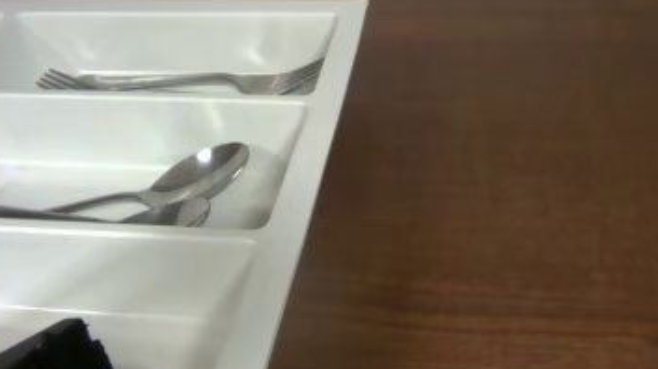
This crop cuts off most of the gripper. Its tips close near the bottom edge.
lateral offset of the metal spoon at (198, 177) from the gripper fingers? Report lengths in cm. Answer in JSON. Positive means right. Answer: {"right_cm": -10.4}
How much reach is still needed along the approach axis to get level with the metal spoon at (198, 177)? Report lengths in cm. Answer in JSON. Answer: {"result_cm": 21.7}
